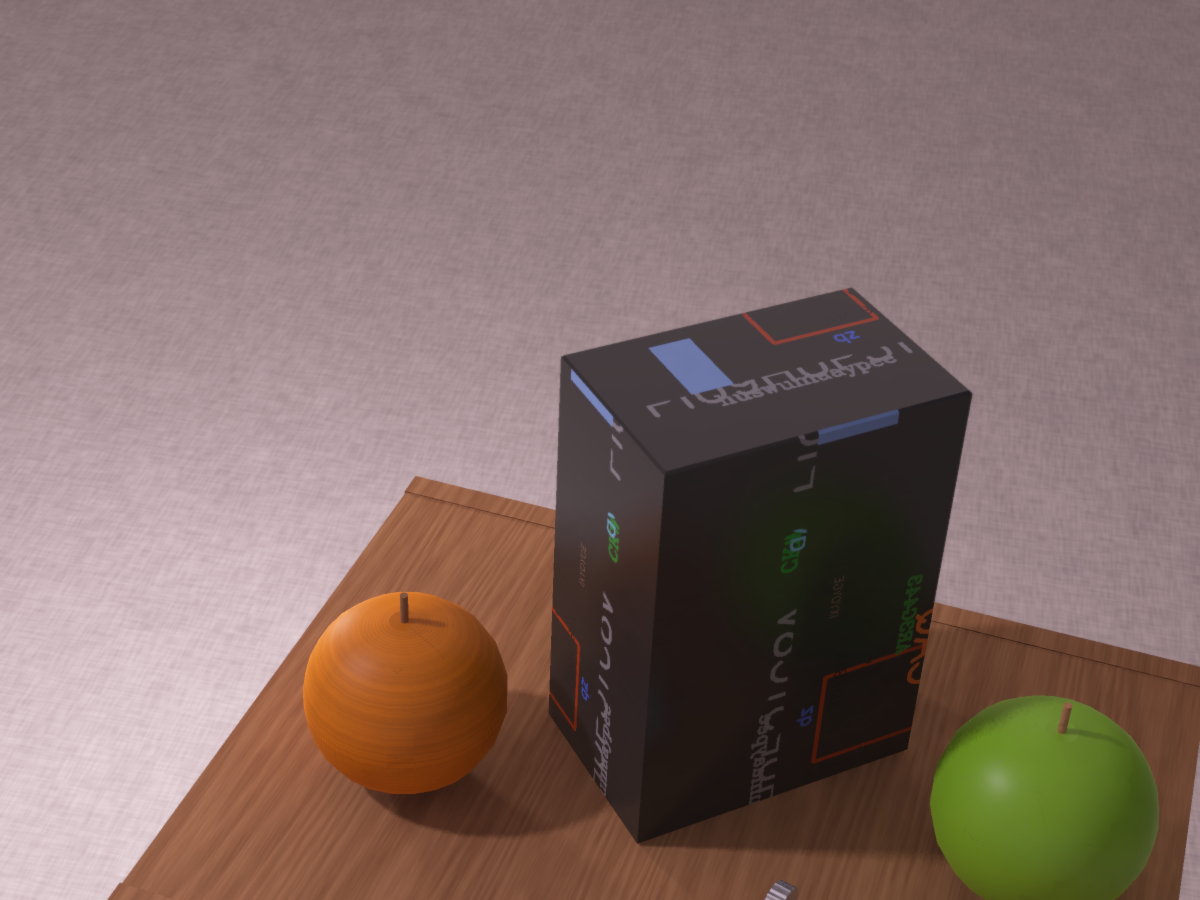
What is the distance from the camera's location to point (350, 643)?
590mm

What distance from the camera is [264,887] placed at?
582 millimetres

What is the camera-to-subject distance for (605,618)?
1.908 ft

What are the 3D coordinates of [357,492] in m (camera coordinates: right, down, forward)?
(-0.198, 0.035, 1.587)

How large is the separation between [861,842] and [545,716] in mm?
113

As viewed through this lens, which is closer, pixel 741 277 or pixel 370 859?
pixel 370 859

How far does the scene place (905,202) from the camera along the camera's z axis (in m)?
2.034

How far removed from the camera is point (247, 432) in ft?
5.411

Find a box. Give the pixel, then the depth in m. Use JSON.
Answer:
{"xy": [747, 553], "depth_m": 0.552}

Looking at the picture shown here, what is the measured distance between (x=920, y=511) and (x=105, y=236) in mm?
1471

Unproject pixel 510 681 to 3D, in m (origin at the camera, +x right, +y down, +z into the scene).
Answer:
(-0.030, 0.079, 0.661)

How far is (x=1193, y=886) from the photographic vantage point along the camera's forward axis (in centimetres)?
127.5

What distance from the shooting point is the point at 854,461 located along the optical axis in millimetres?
551

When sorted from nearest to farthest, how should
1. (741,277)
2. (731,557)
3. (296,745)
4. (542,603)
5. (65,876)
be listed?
(731,557), (296,745), (542,603), (65,876), (741,277)

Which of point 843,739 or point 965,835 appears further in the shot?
point 843,739

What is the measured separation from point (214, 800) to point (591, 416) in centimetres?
17.7

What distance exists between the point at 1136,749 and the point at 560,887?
176mm

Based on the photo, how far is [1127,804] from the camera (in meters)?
0.554
